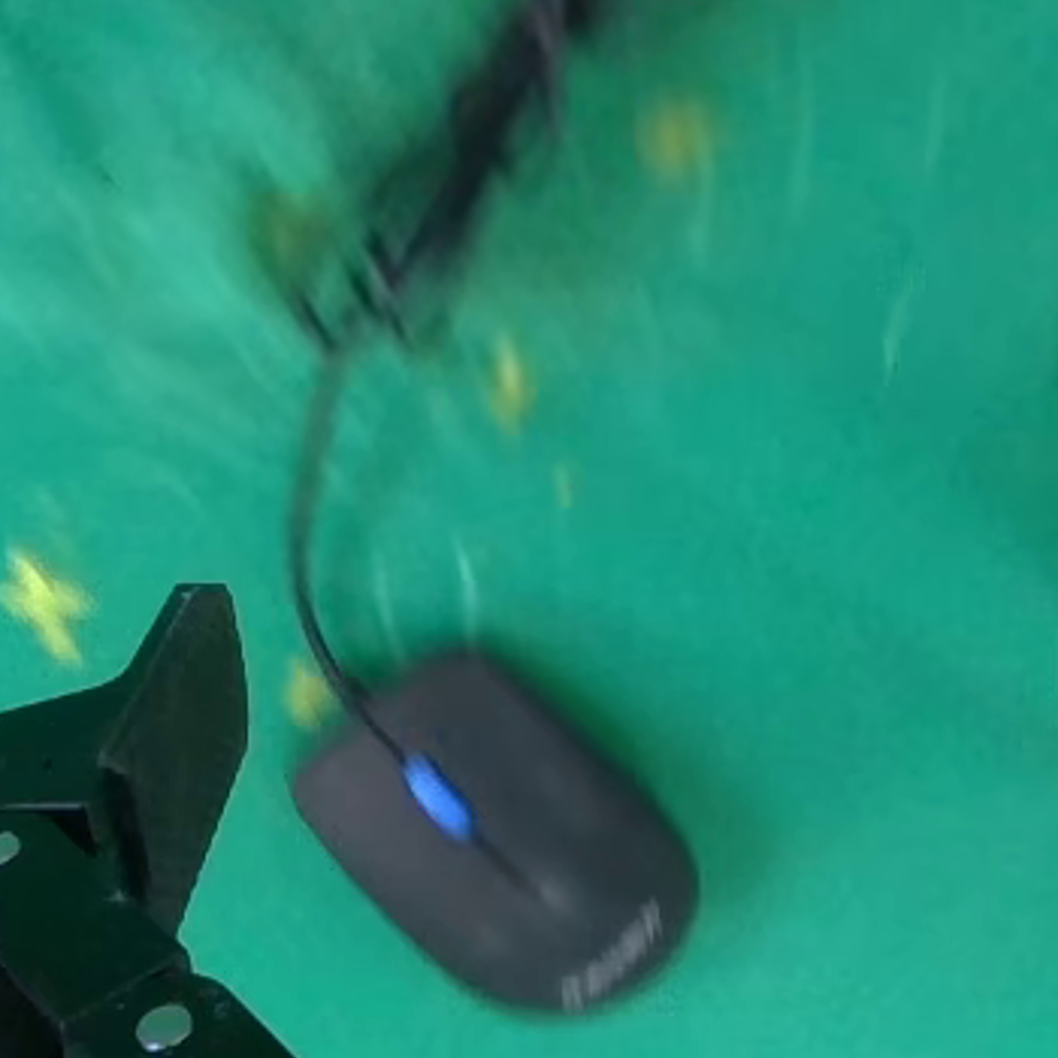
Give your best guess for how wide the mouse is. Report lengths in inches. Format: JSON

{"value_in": 2.5}

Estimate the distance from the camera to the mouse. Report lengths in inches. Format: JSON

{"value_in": 11.9}

